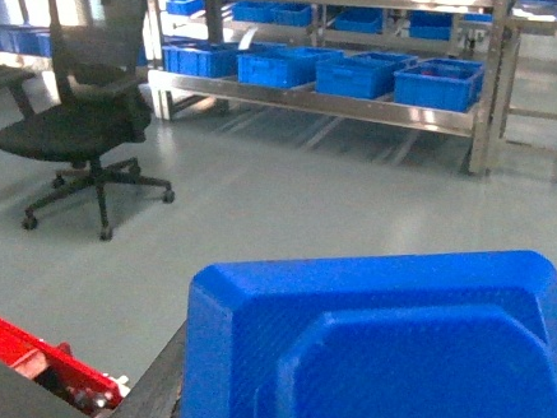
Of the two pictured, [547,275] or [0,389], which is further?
[0,389]

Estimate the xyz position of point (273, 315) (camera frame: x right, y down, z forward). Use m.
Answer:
(-0.001, 0.013, 0.063)

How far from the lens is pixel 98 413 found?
49.5cm

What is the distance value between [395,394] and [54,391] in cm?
55.1

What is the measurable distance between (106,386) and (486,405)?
50.8cm

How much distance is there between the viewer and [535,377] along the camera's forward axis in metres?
0.059

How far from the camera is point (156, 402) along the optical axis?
6.9cm

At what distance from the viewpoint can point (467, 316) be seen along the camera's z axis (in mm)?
60

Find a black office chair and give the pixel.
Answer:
(82, 121)

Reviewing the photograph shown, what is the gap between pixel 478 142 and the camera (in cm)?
248.9

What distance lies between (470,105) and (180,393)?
2.632 m

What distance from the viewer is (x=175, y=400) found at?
0.068m

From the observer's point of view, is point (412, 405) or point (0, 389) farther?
point (0, 389)

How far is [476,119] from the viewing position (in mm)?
2376

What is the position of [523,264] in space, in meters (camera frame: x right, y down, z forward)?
(0.033, 0.007, 0.067)

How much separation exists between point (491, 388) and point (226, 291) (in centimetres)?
3.4

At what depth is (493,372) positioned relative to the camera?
6.0 cm
